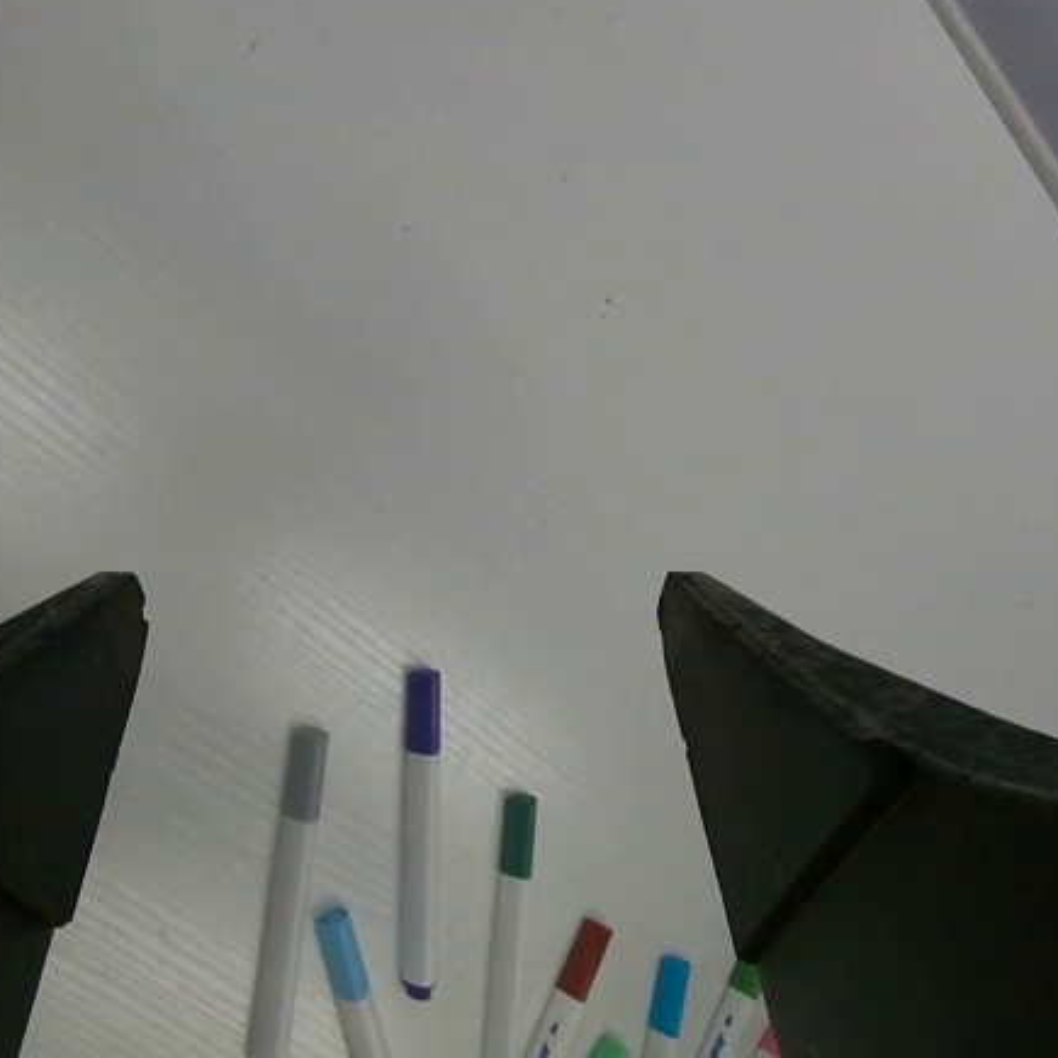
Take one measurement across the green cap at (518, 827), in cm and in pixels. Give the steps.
Real size ≈ 3.2 cm
Opposite edges: (515, 876), (521, 793)
Apparent size = √((521 - 515)² + (876 - 793)²) = 83 px
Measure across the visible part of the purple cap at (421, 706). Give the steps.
Real size ≈ 3.2 cm
Opposite edges: (421, 667), (421, 752)
Apparent size = 752 - 667 = 85 px
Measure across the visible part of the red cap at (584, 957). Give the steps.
Real size ≈ 3.0 cm
Opposite edges: (570, 995), (599, 923)
Apparent size = √((599 - 570)² + (995 - 923)²) = 78 px
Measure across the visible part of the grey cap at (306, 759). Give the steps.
Real size ≈ 3.3 cm
Opposite edges: (299, 820), (310, 726)
Apparent size = √((310 - 299)² + (820 - 726)²) = 95 px
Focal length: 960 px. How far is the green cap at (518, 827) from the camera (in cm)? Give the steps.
Distance = focal length × real size / apparent size = 960 × 3.2 / 83 = 37.0 cm
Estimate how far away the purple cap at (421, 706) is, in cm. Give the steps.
Distance = focal length × real size / apparent size = 960 × 3.2 / 85 = 36.1 cm
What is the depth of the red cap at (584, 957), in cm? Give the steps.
Distance = focal length × real size / apparent size = 960 × 3.0 / 78 = 36.9 cm
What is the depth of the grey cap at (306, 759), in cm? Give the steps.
Distance = focal length × real size / apparent size = 960 × 3.3 / 95 = 33.3 cm
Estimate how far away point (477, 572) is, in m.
0.369
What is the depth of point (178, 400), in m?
0.317
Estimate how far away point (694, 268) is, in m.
0.418
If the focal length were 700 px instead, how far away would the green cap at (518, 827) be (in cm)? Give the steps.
Distance = focal length × real size / apparent size = 700 × 3.2 / 83 = 27.0 cm
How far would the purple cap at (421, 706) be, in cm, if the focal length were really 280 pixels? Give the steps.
Distance = focal length × real size / apparent size = 280 × 3.2 / 85 = 10.5 cm
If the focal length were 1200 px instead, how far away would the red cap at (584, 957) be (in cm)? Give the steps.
Distance = focal length × real size / apparent size = 1200 × 3.0 / 78 = 46.2 cm
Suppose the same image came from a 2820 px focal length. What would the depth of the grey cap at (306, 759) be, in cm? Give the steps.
Distance = focal length × real size / apparent size = 2820 × 3.3 / 95 = 98.0 cm
